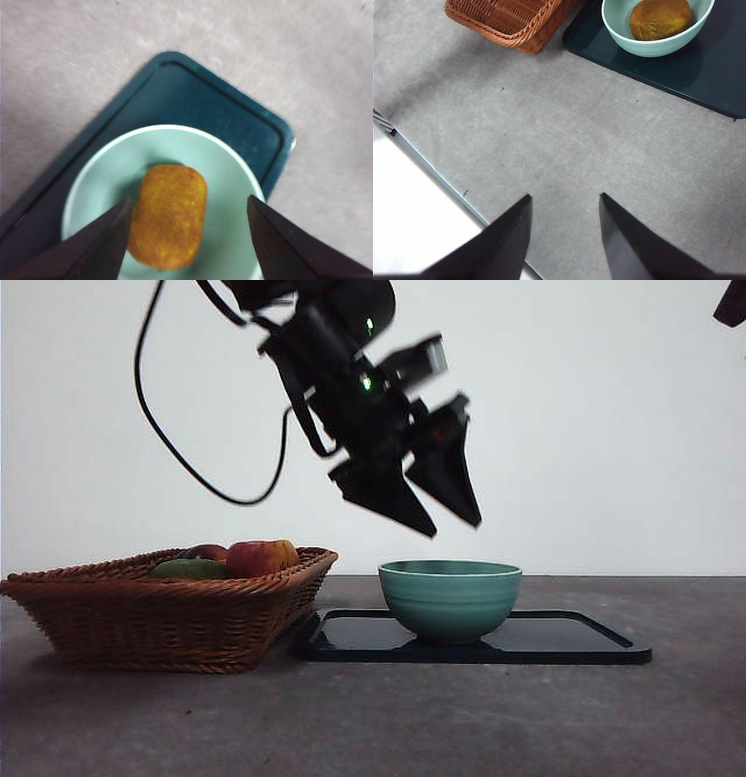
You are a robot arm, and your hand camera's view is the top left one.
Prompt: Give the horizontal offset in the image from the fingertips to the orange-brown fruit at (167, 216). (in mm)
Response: left by 16 mm

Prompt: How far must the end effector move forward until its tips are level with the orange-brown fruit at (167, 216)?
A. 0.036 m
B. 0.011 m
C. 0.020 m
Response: A

